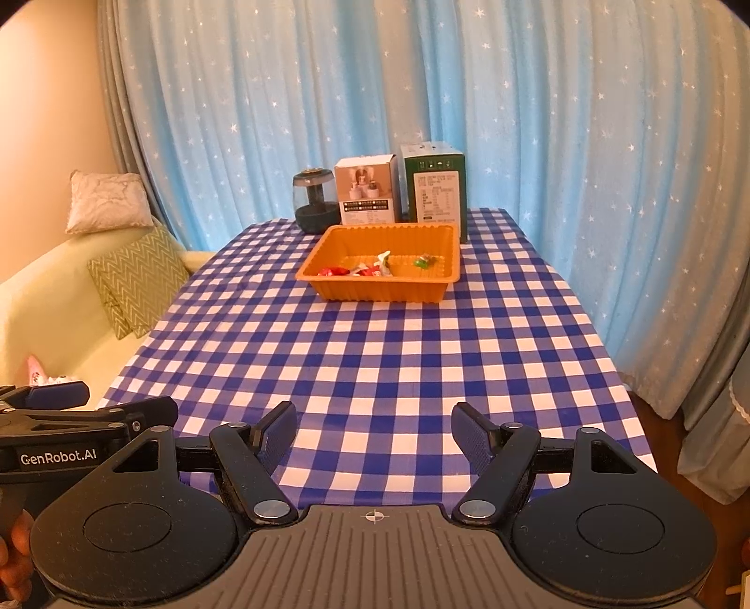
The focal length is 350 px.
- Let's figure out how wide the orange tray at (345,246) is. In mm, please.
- 273 mm
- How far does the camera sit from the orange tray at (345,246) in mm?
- 735 mm
